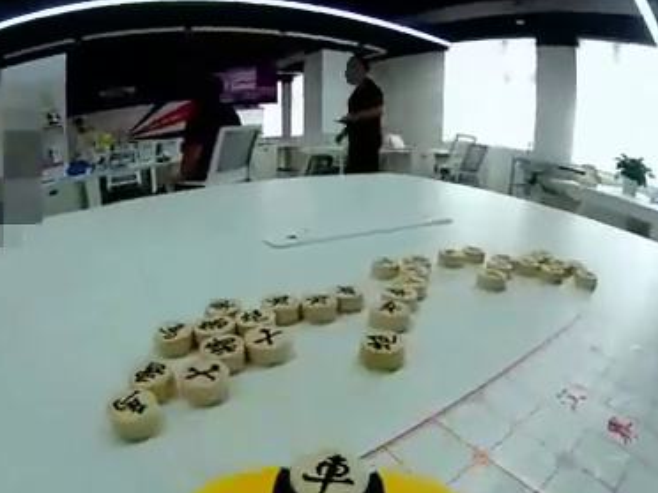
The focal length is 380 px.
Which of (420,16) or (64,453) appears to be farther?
(420,16)

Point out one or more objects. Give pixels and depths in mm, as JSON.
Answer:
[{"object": "chessboard", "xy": [609, 463], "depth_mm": 114}]

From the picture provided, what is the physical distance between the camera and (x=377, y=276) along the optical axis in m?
0.327

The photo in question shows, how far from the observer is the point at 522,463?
0.125 meters

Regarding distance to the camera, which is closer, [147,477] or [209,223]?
[147,477]

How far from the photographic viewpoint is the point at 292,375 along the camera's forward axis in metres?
0.192

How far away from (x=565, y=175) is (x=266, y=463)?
16.080 ft

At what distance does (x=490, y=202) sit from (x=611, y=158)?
4204 millimetres

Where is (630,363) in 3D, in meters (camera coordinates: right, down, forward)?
(0.214, 0.072, 0.189)

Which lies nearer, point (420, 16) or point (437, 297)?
point (437, 297)

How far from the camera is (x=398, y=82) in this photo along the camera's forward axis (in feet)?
19.884

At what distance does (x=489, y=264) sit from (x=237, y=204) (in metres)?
0.481

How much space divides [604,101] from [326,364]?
503.7cm

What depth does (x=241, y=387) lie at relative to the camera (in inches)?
7.08

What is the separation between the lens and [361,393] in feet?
0.584

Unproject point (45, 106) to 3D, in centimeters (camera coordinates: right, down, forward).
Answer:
(-280.5, -154.6, 277.1)

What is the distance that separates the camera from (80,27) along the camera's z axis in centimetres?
330.4

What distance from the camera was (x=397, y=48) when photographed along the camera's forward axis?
586.1cm
